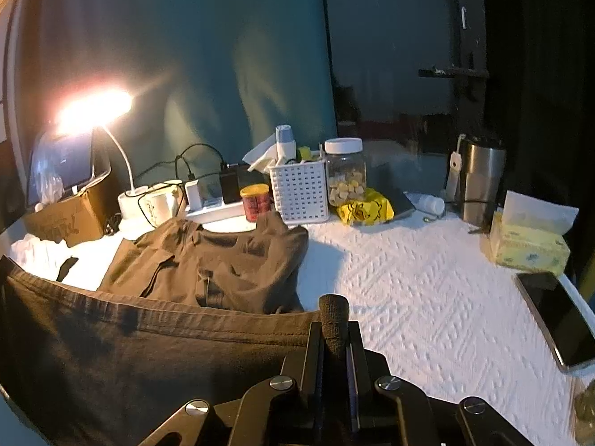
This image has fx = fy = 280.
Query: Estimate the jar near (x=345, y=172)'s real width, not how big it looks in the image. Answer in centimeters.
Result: approximately 6.7 cm
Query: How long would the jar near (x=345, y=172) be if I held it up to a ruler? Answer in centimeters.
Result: approximately 11.3 cm
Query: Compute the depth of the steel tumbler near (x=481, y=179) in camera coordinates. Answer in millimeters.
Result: approximately 407 mm
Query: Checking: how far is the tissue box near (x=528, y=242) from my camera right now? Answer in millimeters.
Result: approximately 313 mm
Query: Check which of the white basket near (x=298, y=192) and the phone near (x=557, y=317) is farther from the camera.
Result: the white basket
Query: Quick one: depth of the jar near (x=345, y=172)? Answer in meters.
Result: approximately 0.445 m
